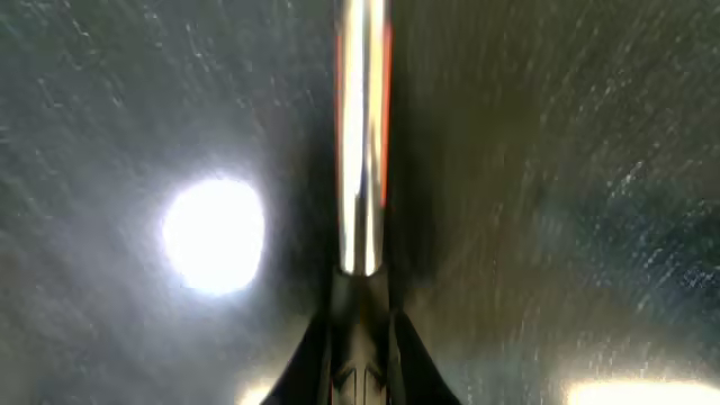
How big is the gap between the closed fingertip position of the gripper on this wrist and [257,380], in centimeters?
3.5

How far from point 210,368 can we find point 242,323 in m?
0.018

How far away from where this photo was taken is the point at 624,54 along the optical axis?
7.7cm

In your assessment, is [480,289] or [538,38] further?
[480,289]

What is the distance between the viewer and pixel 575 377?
0.105 meters

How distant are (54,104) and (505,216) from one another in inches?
4.10

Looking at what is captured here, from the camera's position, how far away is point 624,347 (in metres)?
0.102

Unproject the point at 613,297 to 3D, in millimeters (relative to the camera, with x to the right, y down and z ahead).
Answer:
(68, 24, 97)

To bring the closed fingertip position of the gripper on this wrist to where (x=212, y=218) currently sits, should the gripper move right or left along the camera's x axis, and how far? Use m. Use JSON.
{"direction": "left", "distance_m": 0.035}

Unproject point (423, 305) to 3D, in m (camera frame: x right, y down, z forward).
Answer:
(0.017, 0.026, 0.097)

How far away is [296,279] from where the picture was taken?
3.70 inches

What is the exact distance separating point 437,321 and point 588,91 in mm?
65

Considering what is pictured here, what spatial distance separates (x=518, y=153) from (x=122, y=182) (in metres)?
0.092

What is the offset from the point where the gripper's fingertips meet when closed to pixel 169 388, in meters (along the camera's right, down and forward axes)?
(-0.054, 0.022, 0.005)

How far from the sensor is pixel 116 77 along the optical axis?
7.7 cm

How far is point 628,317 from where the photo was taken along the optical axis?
9.9 cm

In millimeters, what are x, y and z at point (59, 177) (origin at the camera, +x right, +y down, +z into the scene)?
(-69, -7, 84)

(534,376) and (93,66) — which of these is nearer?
(93,66)

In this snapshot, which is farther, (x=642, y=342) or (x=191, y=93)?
(x=642, y=342)

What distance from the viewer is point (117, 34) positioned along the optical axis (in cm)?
7.4

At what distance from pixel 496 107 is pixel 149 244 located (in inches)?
3.45

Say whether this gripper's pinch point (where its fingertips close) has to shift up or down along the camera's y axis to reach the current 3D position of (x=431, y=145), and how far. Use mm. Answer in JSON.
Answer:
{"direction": "up", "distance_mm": 44}

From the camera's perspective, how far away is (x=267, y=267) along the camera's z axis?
3.66 inches

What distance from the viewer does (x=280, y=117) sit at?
0.080m

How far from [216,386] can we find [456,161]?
0.297 feet
